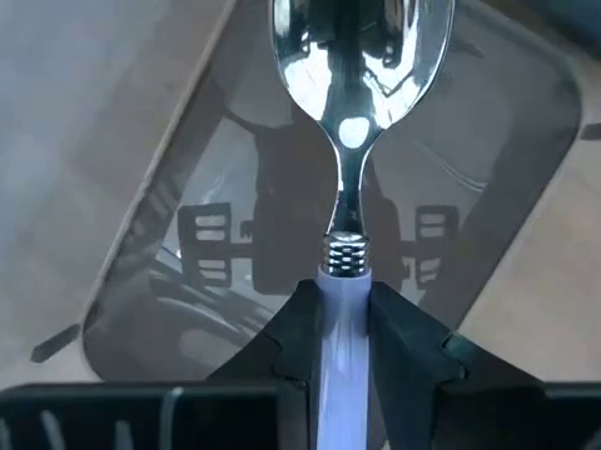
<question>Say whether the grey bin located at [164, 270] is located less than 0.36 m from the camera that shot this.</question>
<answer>Yes</answer>
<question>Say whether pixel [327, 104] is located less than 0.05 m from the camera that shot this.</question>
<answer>No</answer>
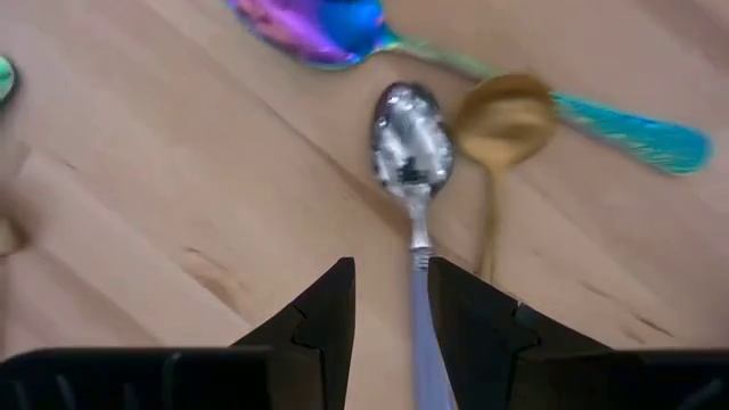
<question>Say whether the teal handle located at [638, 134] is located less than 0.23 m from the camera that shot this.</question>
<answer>Yes</answer>
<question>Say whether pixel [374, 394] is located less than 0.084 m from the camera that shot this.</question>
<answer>No</answer>
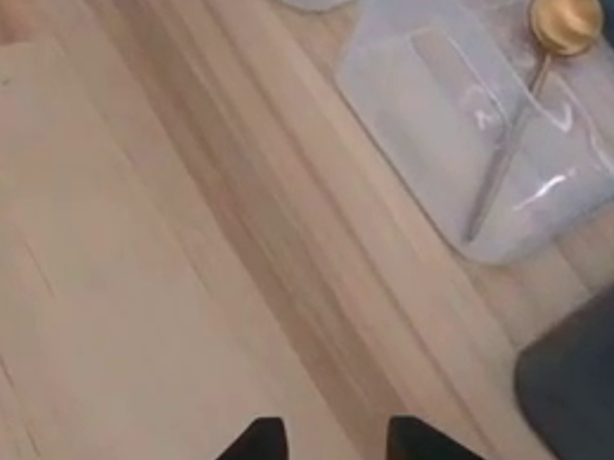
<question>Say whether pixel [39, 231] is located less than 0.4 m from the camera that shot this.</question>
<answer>Yes</answer>
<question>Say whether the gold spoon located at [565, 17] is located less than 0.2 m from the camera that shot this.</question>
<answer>No</answer>
